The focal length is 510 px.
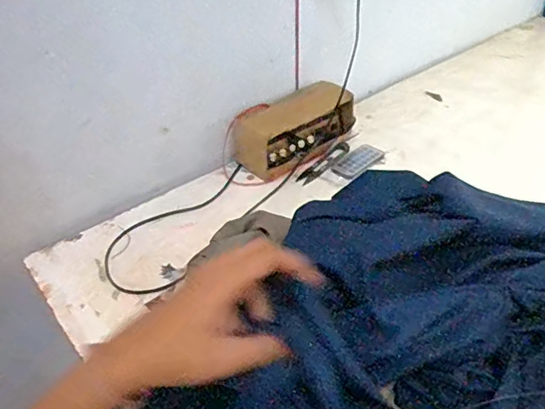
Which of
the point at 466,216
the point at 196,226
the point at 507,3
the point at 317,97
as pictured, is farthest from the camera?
the point at 507,3

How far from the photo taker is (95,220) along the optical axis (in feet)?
2.225

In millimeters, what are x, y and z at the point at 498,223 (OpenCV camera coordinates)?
(210, 18, 471)

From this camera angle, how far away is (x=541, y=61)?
0.974 m

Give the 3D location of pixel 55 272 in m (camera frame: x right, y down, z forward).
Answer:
(-0.259, 0.082, 0.605)

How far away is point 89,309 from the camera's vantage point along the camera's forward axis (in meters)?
0.569

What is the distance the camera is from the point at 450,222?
0.460 meters

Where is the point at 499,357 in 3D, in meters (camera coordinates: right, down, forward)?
(0.176, 0.118, 0.392)

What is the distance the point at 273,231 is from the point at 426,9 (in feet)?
1.991

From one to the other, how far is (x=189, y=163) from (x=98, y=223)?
5.86 inches

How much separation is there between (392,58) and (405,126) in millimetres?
167

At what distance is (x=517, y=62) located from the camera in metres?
0.979

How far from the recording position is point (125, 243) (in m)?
0.637

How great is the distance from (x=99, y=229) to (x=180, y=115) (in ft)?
0.602

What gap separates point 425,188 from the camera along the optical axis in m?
0.490

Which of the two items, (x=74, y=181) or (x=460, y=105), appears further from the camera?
(x=460, y=105)

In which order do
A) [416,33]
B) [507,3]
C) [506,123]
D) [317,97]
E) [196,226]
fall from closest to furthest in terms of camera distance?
[196,226] → [317,97] → [506,123] → [416,33] → [507,3]

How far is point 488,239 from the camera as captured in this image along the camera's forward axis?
0.457 meters

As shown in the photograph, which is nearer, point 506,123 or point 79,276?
point 79,276

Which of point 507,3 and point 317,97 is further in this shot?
point 507,3

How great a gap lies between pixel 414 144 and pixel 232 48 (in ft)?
1.049

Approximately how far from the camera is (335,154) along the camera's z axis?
29.79 inches

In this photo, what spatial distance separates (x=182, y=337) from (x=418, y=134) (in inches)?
23.34
